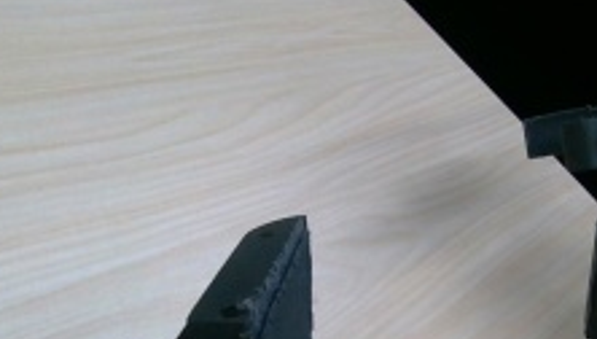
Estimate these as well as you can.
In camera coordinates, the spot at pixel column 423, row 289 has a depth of 34.6 centimetres.
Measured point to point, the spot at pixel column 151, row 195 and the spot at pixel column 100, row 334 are 8.4 centimetres apart.
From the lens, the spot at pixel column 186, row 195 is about 33.3 centimetres away.
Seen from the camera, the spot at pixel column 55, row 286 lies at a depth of 27.3 centimetres.
